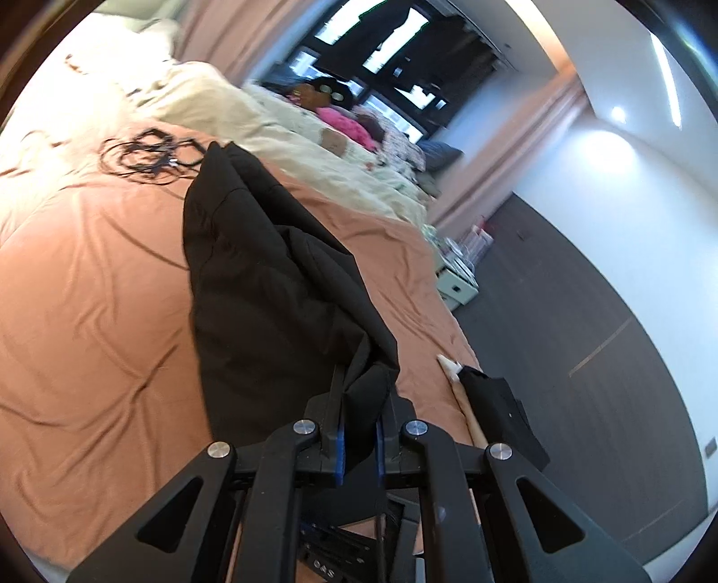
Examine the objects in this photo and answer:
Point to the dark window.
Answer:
[395,49]

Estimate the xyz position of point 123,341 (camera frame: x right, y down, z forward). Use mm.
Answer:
(-289, 45, 254)

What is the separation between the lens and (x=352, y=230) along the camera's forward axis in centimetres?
84.5

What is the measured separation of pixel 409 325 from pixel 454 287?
1.064m

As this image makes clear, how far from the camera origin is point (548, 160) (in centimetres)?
153.2

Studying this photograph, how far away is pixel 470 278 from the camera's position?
5.781 feet

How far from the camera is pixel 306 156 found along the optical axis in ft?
3.058

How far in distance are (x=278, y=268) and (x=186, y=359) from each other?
273mm

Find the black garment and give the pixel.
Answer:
(269, 287)

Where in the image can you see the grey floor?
(605, 314)

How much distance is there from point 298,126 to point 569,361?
6.324ft

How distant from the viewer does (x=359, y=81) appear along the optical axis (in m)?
1.753

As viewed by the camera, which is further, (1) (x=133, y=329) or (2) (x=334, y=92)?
(2) (x=334, y=92)

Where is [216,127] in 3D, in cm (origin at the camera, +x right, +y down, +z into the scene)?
(-46.9, -60.1, 70.9)

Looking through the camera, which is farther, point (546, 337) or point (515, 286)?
point (515, 286)

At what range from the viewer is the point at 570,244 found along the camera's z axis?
1.303 metres

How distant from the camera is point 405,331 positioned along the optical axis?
0.714 metres

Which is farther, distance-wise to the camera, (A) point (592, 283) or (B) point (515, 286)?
(B) point (515, 286)

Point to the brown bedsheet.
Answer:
[90,314]

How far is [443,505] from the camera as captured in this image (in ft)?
0.150

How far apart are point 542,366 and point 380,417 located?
5.255 ft
